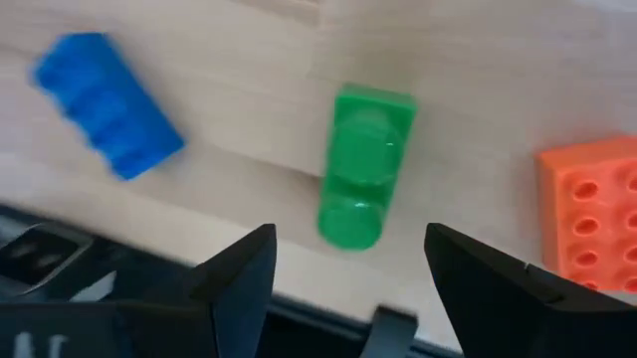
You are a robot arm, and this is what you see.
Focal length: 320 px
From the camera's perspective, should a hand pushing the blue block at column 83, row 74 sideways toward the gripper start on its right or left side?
left
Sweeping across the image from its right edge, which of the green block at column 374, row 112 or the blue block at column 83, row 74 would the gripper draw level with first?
the green block
